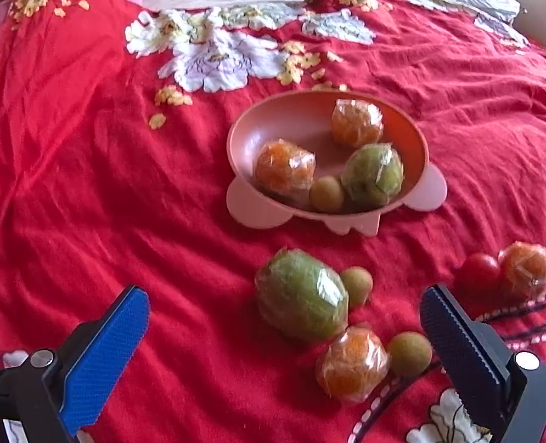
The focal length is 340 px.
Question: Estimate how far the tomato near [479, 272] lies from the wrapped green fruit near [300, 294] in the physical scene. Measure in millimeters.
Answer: Approximately 120 mm.

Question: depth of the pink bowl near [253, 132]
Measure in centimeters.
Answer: About 26.4 cm from the camera.

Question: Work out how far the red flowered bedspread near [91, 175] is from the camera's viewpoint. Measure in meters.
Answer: The depth is 0.252 m.

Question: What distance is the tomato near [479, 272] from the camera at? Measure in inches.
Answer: 7.4 in from the camera.

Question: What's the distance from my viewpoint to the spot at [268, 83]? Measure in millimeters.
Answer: Looks like 320 mm.

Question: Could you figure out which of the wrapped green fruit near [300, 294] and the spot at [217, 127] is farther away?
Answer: I think the spot at [217, 127].

